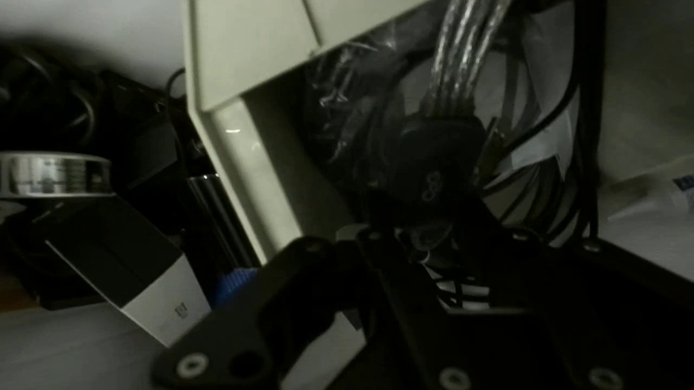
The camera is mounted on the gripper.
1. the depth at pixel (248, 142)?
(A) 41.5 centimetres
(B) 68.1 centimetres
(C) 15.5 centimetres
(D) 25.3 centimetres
C
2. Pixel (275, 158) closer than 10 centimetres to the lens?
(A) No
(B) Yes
A
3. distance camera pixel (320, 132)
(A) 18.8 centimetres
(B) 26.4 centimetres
A
